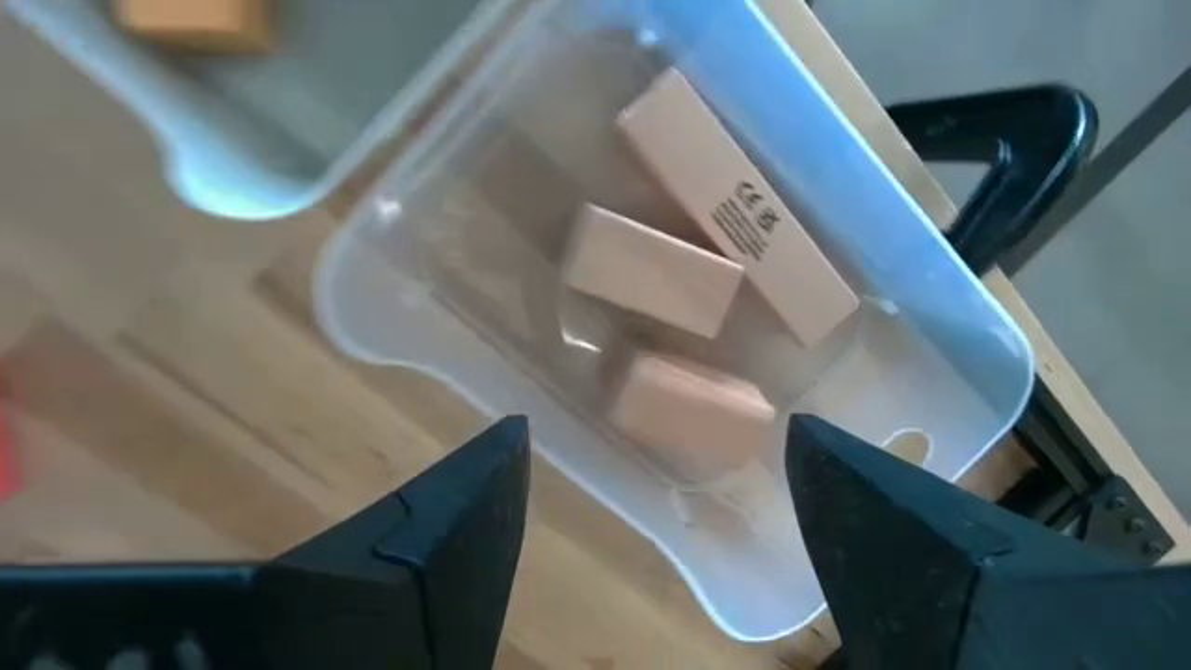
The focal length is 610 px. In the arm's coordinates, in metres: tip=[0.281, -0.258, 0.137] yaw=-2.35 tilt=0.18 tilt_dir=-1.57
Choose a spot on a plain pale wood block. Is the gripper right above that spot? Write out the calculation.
Plain pale wood block: at (629, 267)
Spot straight below the gripper: (584, 300)
Gap right in the image ≈ 0.012 m
Gap up in the image ≈ 0.019 m
Image right, in the arm's axes = (cos(yaw), sin(yaw)) = (cos(-2.35), sin(-2.35)) = (-0.703, -0.711)
Image up, in the arm's axes = (-sin(yaw), cos(yaw)) = (0.711, -0.703)
Move = gap right × image right + gap up × image up = 0.012 × (-0.703, -0.711) + 0.019 × (0.711, -0.703) = (0.005, -0.022) m
New position = tip + move = (0.281, -0.258) + (0.005, -0.022) = (0.286, -0.280) m
Distance to move = √(0.005² + (-0.022)²) = 0.023 m
Lined up (within 0.02 m)? 0.023 ≥ 0.02, so no
